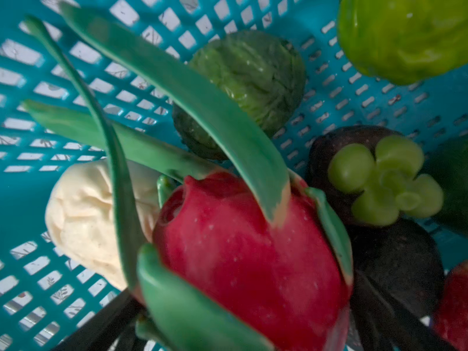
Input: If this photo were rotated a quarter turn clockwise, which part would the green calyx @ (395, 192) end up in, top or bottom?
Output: bottom
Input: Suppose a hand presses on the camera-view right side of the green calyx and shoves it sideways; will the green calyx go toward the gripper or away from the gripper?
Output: toward the gripper
